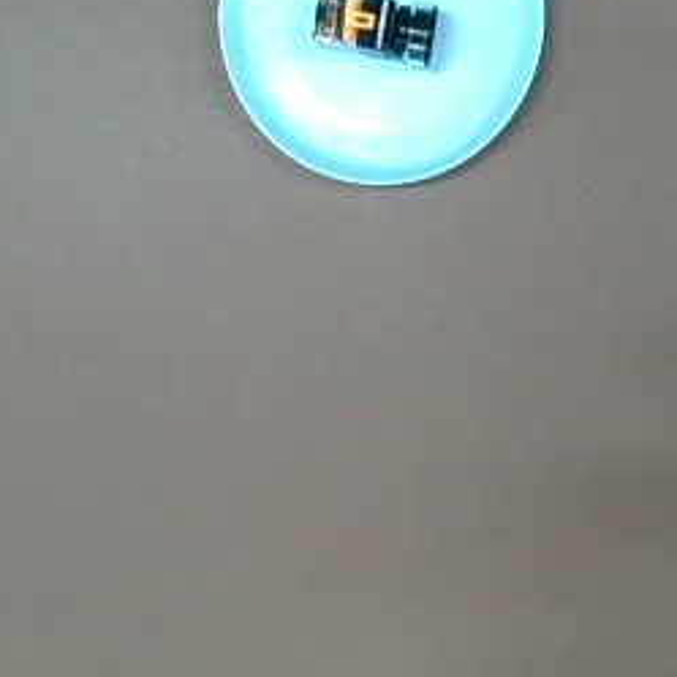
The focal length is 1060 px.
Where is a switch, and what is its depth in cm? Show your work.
Pixel: (384, 25)
Opposite edges: (317, 13), (434, 40)
Apparent size = √((434 − 317)² + (40 − 13)²) = 120 px
True size ≈ 6.6 cm
Distance = focal length × true size / apparent size = 1060 × 6.6 / 120 = 58.3 cm
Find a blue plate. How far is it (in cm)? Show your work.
Pixel: (373, 142)
Opposite edges: (218, 16), (545, 16)
Apparent size = 545 − 218 = 327 px
True size ≈ 18.5 cm
Distance = focal length × true size / apparent size = 1060 × 18.5 / 327 = 60.0 cm
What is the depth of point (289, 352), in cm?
64.8
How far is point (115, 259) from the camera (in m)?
0.644
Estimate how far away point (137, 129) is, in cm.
63.0
